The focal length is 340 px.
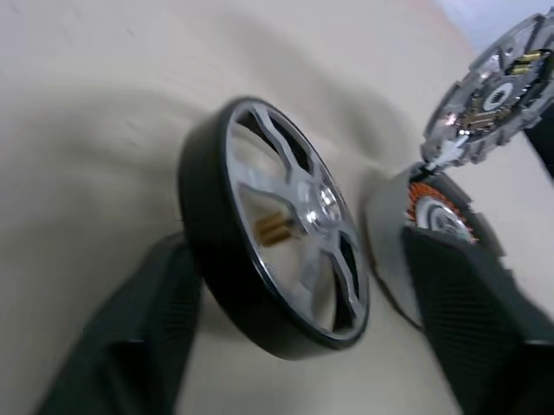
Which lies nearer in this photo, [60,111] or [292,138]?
[60,111]

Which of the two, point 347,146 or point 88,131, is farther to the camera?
point 347,146

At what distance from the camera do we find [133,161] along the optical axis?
11.7cm

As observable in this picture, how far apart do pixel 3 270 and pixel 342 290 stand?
0.322 feet

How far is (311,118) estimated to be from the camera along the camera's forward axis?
208mm

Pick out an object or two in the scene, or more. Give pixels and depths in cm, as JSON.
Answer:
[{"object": "spoked rotor", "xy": [277, 233], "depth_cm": 11.1}]

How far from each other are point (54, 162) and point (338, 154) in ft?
0.500

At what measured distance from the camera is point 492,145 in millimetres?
223

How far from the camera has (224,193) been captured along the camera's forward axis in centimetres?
7.8

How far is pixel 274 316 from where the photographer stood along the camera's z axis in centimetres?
7.9

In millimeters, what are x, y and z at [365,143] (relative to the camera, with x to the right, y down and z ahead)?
(63, -45, 239)

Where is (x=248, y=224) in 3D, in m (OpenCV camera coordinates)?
(-0.006, 0.004, 0.079)

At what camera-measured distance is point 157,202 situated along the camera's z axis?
116mm

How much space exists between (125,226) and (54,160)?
0.094 feet

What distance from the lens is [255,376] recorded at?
98 mm

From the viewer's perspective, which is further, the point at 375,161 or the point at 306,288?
the point at 375,161

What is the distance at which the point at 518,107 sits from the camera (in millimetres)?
202

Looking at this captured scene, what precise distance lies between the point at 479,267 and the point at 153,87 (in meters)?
0.132
